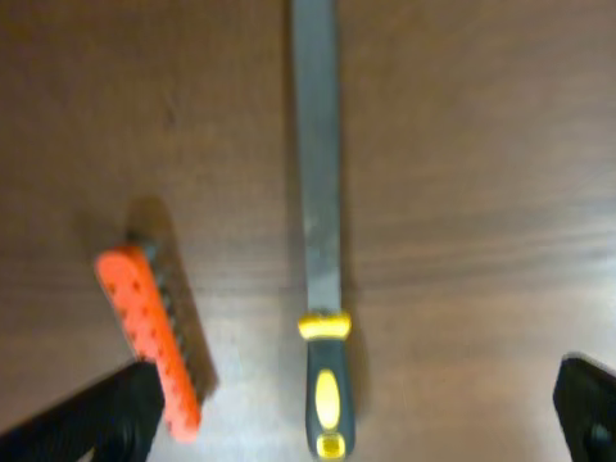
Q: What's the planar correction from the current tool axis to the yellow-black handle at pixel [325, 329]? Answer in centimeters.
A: 2 cm to the left, 6 cm down.
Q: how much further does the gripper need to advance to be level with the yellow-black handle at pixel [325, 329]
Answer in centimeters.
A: 9 cm.
